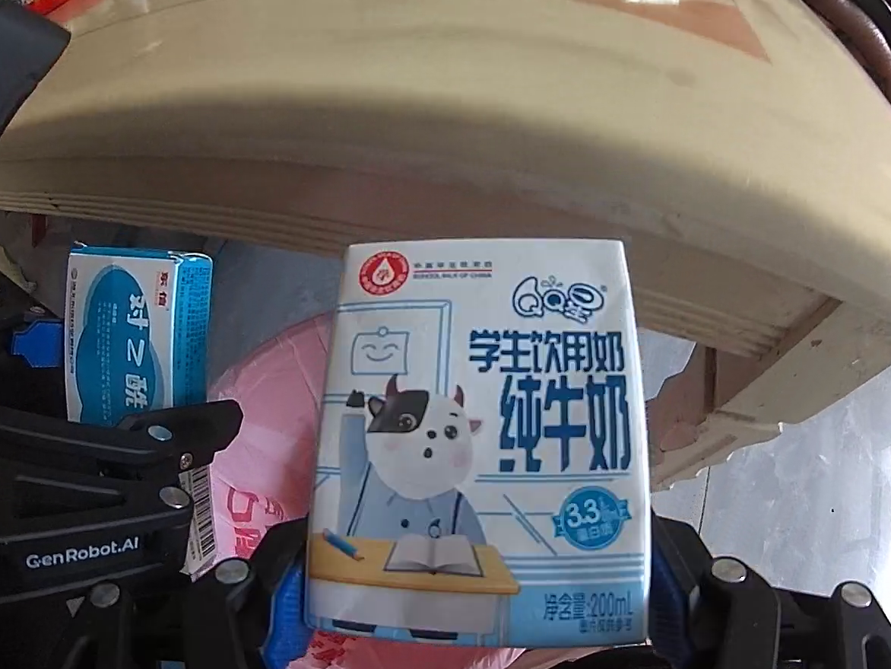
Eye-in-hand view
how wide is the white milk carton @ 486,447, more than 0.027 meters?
yes
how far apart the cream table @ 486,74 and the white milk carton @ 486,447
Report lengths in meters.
0.121 meters
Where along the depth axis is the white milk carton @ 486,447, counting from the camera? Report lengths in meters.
0.084 meters
